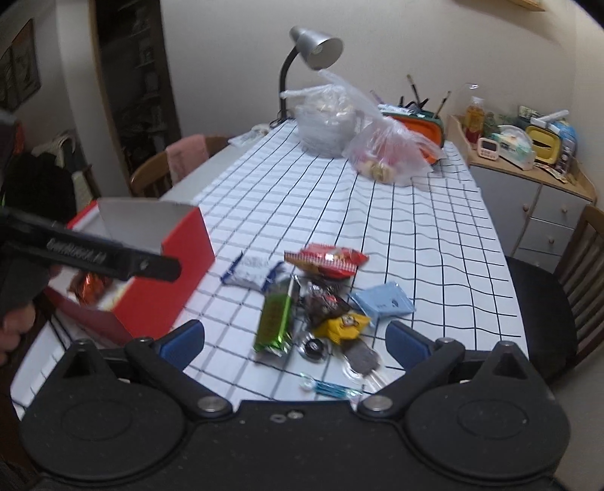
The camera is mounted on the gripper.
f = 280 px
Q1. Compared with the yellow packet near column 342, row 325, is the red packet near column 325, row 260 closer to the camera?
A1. No

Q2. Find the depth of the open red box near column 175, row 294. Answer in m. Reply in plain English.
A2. Measured from the camera, the open red box near column 175, row 294 is 0.362 metres away.

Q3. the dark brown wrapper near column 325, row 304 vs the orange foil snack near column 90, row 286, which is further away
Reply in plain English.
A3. Between the dark brown wrapper near column 325, row 304 and the orange foil snack near column 90, row 286, the object deeper in the scene is the orange foil snack.

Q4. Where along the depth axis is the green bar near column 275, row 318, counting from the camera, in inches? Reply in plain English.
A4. The green bar near column 275, row 318 has a depth from the camera of 12.9 inches.

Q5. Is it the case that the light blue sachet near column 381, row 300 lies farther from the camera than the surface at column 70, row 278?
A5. No

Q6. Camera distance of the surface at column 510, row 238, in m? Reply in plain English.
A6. From the lens, the surface at column 510, row 238 is about 0.794 metres away.

